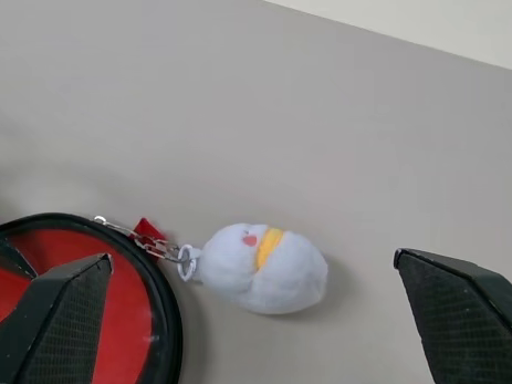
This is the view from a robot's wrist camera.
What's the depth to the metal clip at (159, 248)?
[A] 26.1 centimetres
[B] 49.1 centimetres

A

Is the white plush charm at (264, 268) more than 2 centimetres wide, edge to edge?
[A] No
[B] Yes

B

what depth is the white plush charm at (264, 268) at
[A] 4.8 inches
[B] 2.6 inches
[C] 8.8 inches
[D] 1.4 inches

C

